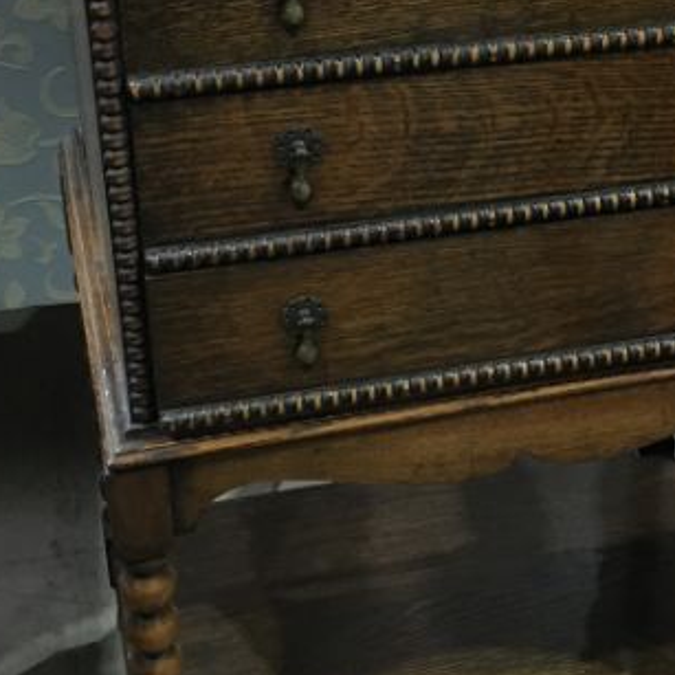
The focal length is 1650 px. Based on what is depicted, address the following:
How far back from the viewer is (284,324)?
1102 millimetres

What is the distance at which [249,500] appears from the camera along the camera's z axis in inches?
68.8

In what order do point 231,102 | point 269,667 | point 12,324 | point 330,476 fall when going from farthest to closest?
point 12,324 > point 269,667 > point 330,476 > point 231,102

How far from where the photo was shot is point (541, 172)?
42.6 inches

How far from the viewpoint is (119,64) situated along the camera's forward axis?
38.1 inches

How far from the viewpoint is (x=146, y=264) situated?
1052mm

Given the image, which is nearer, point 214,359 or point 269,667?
point 214,359

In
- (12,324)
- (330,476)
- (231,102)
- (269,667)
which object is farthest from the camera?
(12,324)

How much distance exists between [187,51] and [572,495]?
2.94 feet

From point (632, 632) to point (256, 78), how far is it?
2.63ft

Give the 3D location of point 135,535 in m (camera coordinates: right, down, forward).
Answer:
(-0.14, 0.13, 1.16)

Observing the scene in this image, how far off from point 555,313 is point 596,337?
0.04 meters

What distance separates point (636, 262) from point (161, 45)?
14.9 inches

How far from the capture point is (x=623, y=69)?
1047mm

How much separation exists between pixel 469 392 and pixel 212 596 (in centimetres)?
56

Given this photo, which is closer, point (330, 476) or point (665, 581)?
point (330, 476)

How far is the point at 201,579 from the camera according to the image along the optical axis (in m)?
1.66

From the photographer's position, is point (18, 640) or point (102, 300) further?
point (18, 640)

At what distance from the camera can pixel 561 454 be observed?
122cm

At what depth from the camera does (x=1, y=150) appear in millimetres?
1630

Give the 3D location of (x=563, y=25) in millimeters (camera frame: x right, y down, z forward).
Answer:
(142, -196, 1020)

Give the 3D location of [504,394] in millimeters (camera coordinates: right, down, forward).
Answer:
(119, 41, 1174)

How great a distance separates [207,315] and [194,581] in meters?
0.63
